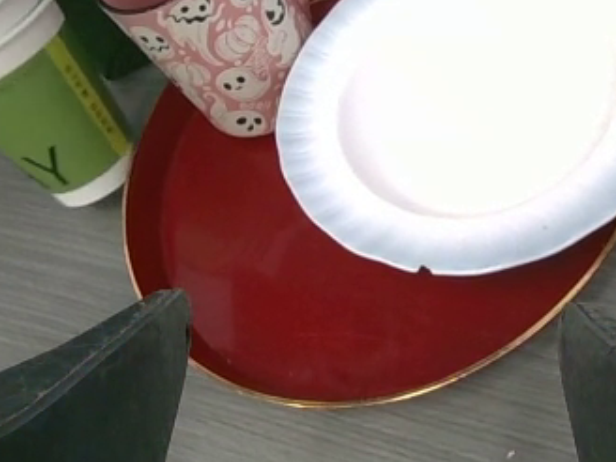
Determine if the end effector, advanced 26 centimetres along its pointing direction, would still be short of the tray @ (307, 325).
no
